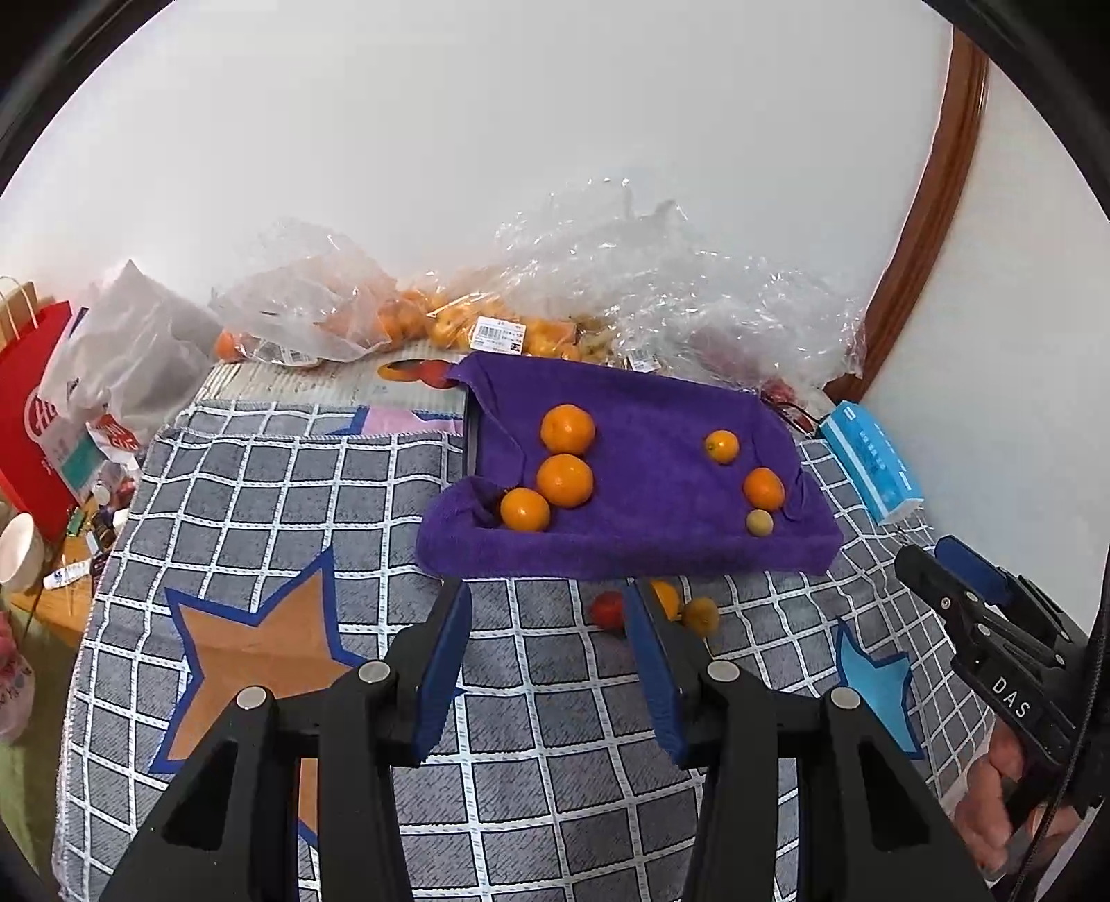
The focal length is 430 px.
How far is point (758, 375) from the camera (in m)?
0.453
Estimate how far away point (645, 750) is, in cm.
20.7
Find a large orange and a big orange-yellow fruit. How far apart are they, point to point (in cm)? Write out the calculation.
Large orange: pixel (526, 512), depth ≈ 27.7 cm
Big orange-yellow fruit: pixel (564, 480), depth ≈ 30.2 cm
Offset across the image ≈ 3.3 cm
Depth offset = 30.2 − 27.7 = 2.5 cm
Straight-line distance = √(offset across the image² + depth offset²) = √(3.3² + 2.5²) = 4.1 cm
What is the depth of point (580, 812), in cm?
17.3
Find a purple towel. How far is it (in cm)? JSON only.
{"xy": [664, 508], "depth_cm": 34.2}
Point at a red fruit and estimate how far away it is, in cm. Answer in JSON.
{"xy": [607, 612], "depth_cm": 25.6}
